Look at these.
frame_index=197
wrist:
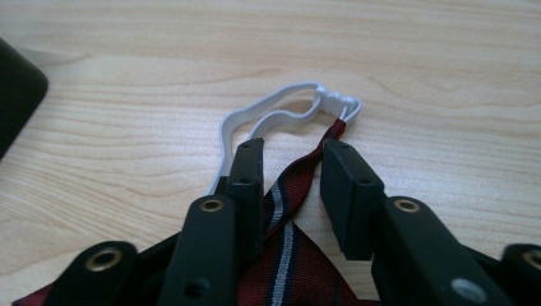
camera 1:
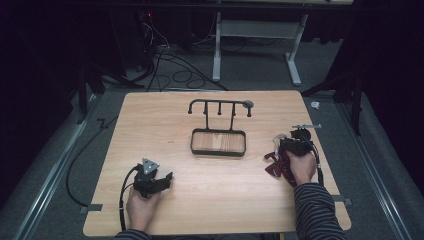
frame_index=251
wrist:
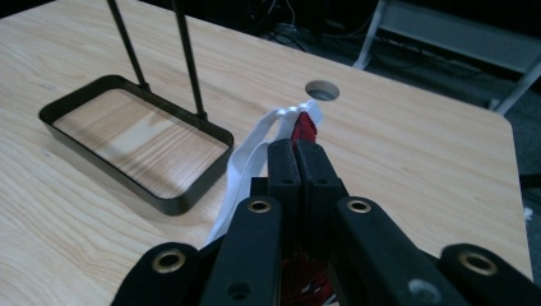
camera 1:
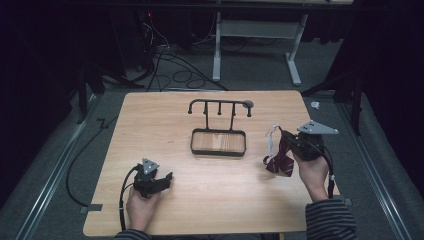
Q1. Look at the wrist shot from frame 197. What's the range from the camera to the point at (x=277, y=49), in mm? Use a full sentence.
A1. The camera sees the point at (x=277, y=49) at a depth of 148 mm.

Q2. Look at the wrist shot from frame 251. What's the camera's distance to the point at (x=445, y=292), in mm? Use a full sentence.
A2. The range from the camera to the point at (x=445, y=292) is 46 mm.

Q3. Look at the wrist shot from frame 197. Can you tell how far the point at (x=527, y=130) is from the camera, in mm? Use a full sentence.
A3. Seen from the camera, the point at (x=527, y=130) lies at a depth of 116 mm.

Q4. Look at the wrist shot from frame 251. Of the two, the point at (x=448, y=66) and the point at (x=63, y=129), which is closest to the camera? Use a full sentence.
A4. Of the point at (x=448, y=66) and the point at (x=63, y=129), nearest the camera position is the point at (x=63, y=129).

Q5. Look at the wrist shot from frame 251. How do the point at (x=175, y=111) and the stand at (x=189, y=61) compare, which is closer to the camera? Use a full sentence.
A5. Of the point at (x=175, y=111) and the stand at (x=189, y=61), the one in front from the camera's view is the stand at (x=189, y=61).

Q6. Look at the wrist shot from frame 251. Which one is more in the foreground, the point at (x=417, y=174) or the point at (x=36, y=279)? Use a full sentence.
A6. Of the two, the point at (x=417, y=174) and the point at (x=36, y=279), the one nearest the camera is the point at (x=36, y=279).

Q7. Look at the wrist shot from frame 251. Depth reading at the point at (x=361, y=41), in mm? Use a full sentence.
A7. The range from the camera to the point at (x=361, y=41) is 1827 mm.

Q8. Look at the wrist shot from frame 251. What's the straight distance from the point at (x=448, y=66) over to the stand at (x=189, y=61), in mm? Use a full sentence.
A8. From the point at (x=448, y=66) to the stand at (x=189, y=61) it is 2007 mm.

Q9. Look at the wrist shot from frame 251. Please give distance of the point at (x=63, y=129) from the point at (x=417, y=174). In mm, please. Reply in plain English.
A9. Straight-line distance, the point at (x=63, y=129) to the point at (x=417, y=174): 395 mm.

